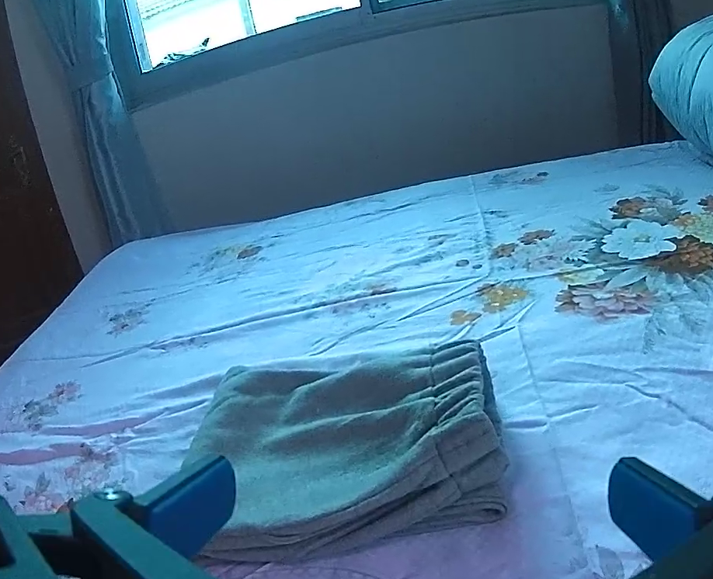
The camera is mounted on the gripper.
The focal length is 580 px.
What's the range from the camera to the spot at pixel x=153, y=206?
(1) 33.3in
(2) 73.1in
2
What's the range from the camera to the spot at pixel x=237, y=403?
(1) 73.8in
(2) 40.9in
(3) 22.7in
3
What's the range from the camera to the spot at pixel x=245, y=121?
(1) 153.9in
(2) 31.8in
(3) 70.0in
3
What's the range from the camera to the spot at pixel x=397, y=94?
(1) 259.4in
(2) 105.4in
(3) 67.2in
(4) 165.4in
3
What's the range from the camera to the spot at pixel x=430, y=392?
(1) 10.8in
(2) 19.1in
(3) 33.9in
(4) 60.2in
2
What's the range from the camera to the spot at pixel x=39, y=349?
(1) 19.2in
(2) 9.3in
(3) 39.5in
3
